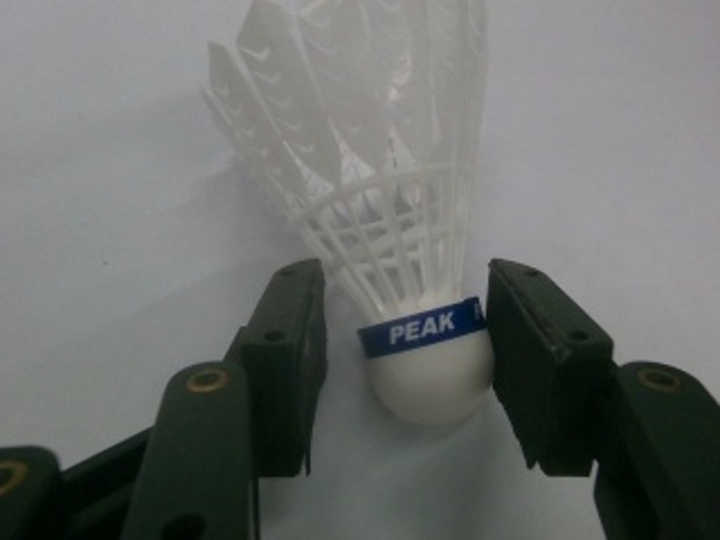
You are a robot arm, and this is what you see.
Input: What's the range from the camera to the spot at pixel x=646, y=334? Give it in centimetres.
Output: 12.9 cm
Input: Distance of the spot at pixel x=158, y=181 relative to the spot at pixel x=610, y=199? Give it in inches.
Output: 5.0 in
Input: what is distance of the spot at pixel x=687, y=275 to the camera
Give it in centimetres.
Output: 14.0 cm
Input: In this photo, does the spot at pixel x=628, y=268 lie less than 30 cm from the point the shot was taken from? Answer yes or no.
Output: Yes
